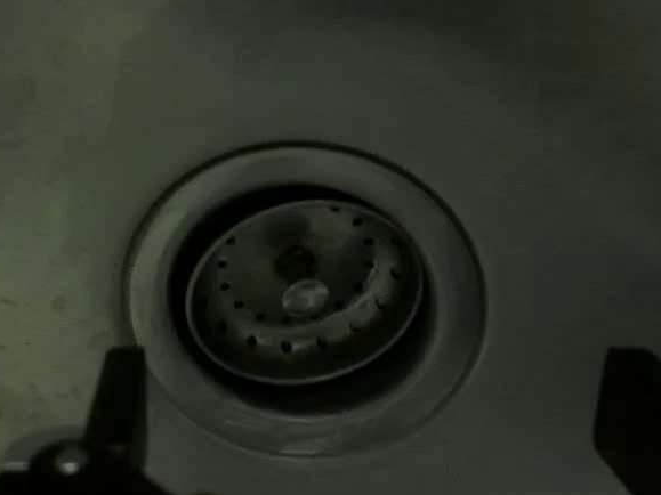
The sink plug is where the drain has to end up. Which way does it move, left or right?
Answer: Right.
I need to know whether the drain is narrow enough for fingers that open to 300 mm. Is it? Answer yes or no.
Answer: Yes.
